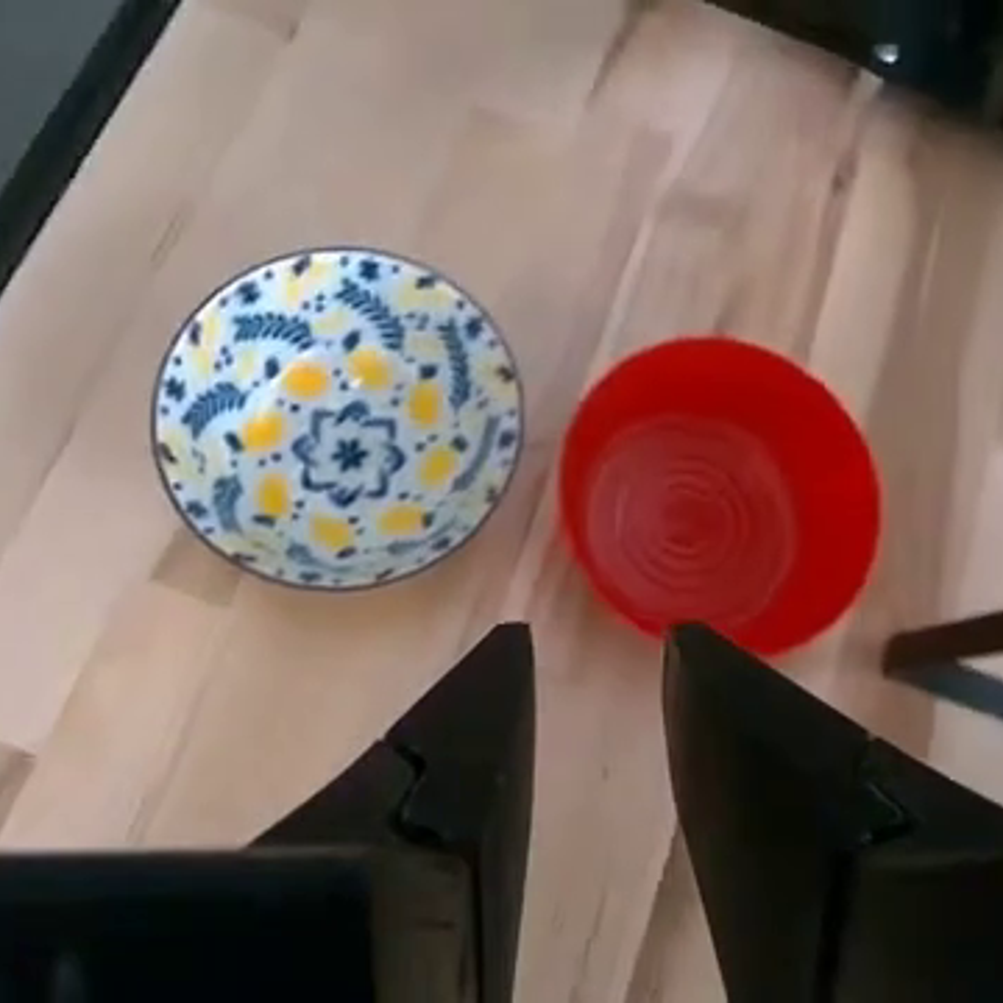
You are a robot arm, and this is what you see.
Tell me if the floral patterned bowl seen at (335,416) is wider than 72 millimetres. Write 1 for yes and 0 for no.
1

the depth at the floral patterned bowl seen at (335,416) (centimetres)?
34.6 centimetres

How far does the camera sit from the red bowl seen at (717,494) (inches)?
14.3 inches

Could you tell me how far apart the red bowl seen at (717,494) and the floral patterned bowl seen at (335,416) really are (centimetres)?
15.4 centimetres

